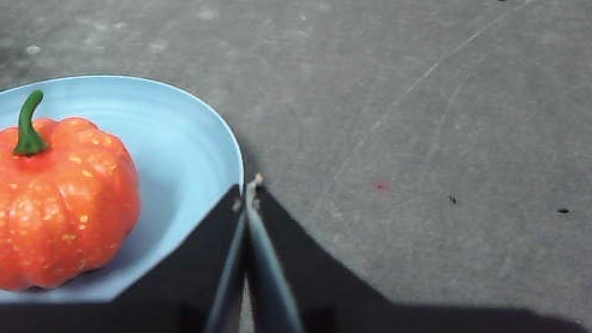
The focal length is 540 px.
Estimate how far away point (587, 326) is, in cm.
22.4
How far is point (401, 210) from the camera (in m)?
0.280
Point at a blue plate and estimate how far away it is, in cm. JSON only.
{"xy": [177, 138], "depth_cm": 32.6}
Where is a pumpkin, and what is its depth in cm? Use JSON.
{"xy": [45, 203], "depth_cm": 22.3}
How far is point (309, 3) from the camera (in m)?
0.480
